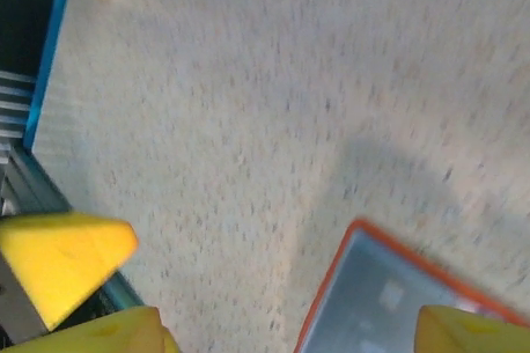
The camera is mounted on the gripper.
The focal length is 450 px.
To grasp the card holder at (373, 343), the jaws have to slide right.
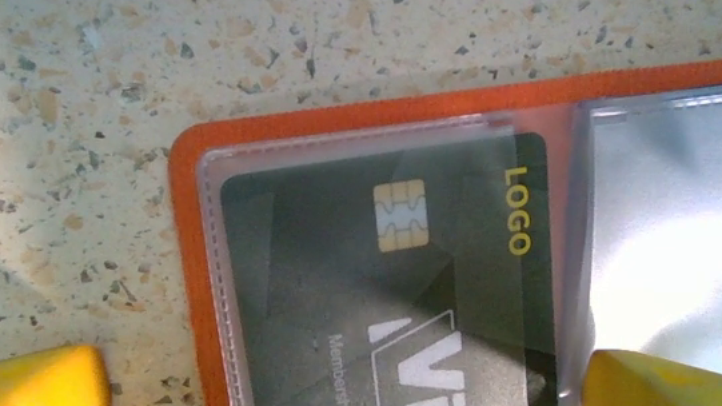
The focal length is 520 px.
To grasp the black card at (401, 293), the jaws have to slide right.
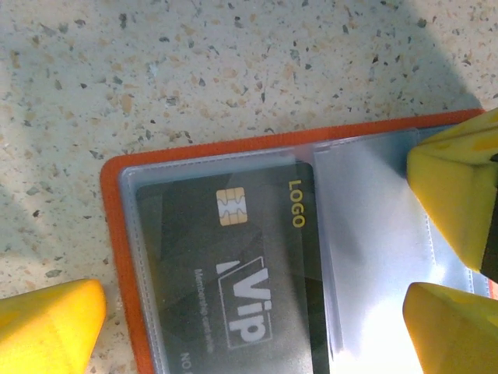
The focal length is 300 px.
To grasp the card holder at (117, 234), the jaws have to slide left.
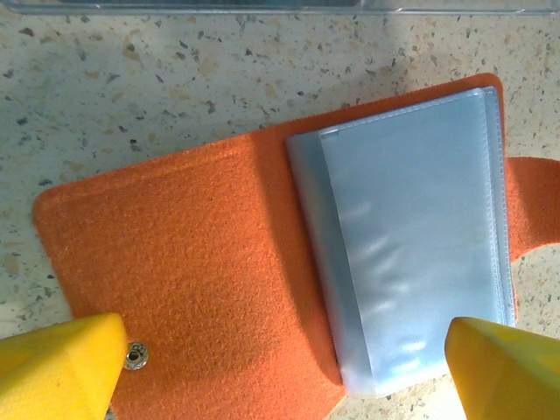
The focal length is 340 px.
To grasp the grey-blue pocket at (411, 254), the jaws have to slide right.
